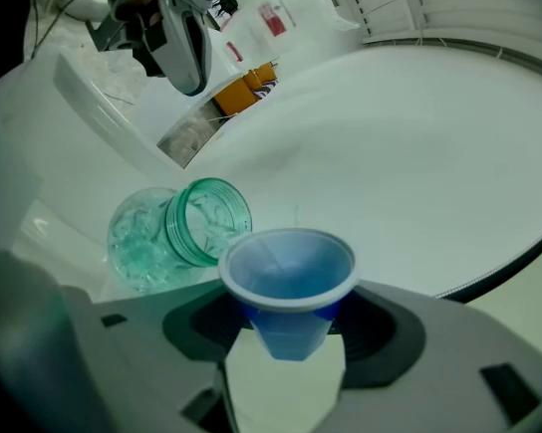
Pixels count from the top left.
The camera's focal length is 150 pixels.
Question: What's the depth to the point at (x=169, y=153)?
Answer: Around 1082 mm.

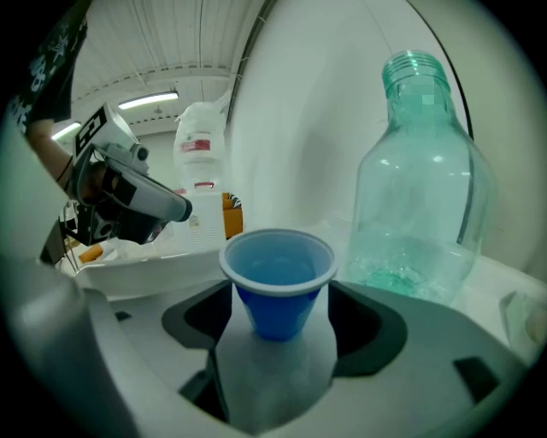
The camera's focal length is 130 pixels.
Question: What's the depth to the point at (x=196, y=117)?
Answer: Around 505 mm.

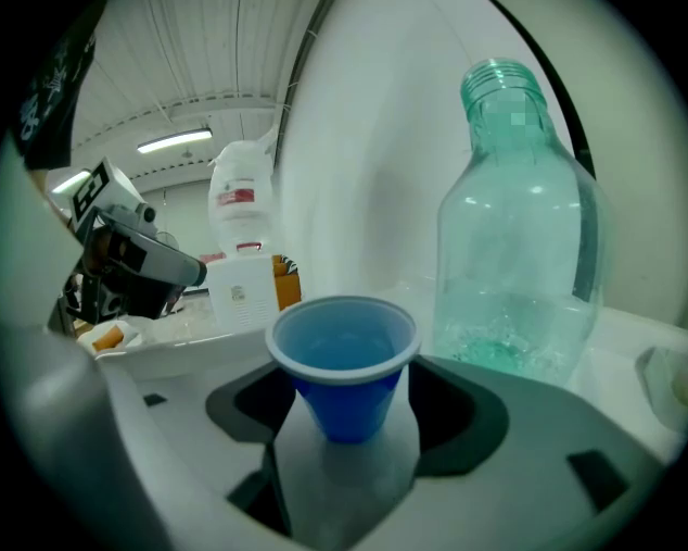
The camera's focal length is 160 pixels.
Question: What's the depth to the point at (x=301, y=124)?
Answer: Around 1048 mm.

